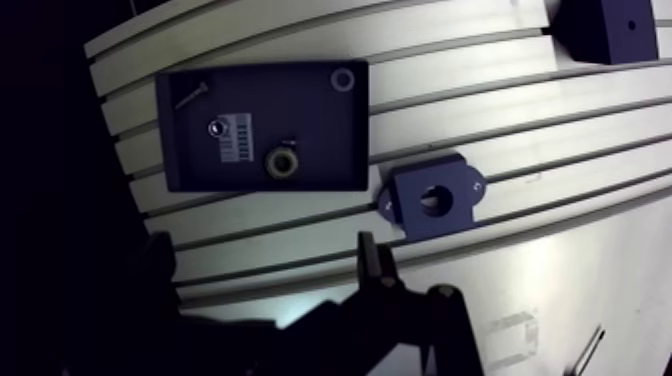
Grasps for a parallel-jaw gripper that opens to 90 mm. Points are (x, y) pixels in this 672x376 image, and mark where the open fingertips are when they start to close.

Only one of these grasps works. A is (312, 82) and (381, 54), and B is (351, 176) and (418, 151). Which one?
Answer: A

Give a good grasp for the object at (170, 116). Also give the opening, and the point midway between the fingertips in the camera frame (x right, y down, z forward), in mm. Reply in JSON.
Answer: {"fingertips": [[264, 173], [266, 196]], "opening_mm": 25, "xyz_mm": [-69, -14, 393]}

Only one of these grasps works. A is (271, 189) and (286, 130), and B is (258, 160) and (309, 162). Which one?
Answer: B

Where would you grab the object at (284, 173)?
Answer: [[255, 157], [311, 164]]

